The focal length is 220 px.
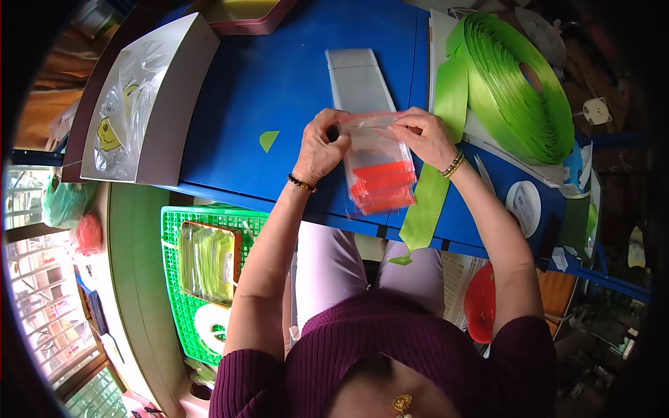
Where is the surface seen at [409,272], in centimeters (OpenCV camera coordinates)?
(17.7, 12.8, 46.6)

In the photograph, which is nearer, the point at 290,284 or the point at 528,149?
the point at 528,149

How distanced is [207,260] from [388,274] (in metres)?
0.506

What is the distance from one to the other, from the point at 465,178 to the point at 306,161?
0.224m

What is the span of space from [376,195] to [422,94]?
22.5cm

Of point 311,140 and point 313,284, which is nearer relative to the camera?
point 311,140

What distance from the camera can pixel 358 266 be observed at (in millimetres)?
496

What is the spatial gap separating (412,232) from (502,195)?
0.777ft

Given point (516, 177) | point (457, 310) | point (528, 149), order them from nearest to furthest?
point (528, 149)
point (516, 177)
point (457, 310)

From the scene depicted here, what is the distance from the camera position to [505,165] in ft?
1.120

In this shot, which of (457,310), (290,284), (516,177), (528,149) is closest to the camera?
(528,149)

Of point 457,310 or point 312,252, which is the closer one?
point 312,252

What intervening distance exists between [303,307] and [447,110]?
514mm

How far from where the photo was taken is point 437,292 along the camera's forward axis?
0.464 metres

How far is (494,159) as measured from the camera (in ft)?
1.126

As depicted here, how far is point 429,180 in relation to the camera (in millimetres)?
352

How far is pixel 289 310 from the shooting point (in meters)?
0.518

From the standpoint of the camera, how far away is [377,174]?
1.126 ft

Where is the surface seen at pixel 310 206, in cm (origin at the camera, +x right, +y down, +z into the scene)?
(-3.8, -1.9, 36.1)

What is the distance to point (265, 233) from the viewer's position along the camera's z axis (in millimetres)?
290

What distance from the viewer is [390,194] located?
1.148 feet

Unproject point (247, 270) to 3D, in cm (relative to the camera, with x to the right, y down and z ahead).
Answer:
(-12.2, 7.5, 28.3)

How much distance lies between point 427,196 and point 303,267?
30.7 centimetres
